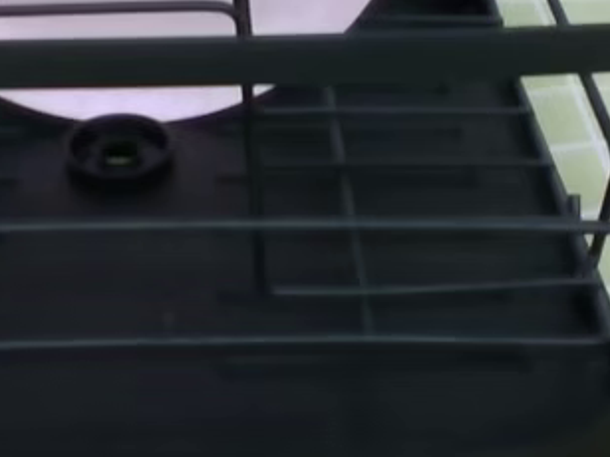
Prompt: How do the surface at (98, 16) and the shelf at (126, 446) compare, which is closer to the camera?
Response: The shelf at (126, 446).

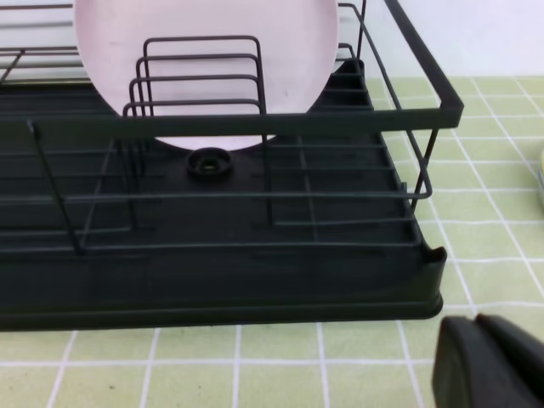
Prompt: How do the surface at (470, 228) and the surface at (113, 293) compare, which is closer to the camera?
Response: The surface at (113, 293).

